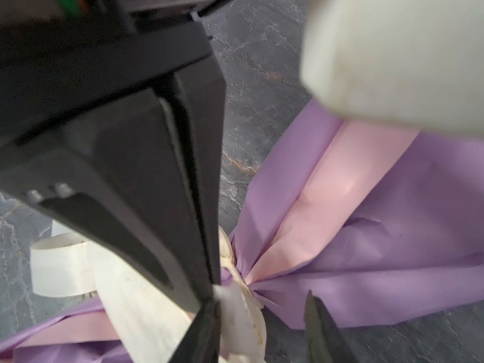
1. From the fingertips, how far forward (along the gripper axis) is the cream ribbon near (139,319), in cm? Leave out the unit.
1.6
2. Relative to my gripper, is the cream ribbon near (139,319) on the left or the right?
left
